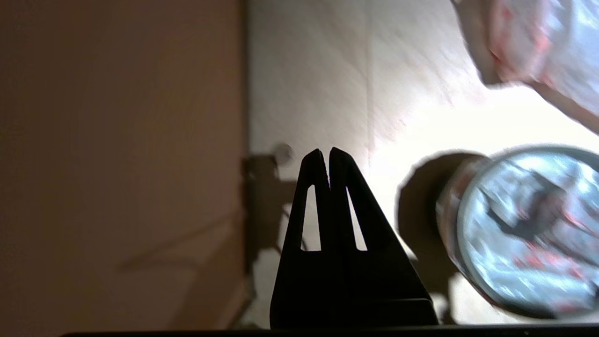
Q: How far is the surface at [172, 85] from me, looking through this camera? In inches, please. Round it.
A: I'd say 17 in.
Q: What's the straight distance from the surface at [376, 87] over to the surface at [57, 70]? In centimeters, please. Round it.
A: roughly 67 cm
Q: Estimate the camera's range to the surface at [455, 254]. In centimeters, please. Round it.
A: 47 cm.
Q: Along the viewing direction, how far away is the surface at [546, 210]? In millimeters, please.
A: The surface at [546, 210] sits about 513 mm away.
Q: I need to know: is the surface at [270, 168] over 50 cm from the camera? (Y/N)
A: Y
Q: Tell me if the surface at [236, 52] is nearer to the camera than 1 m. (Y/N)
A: Y
